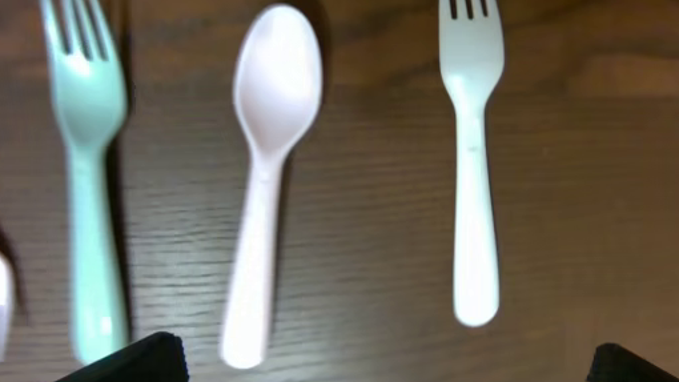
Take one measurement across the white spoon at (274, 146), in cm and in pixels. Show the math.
Physical span ≈ 15.6 cm
Opposite edges: (263, 357), (282, 6)
Apparent span = √((282 − 263)² + (357 − 6)²) = 352 px
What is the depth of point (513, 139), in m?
0.19
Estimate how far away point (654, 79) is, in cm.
18.6
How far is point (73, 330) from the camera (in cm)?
19.7
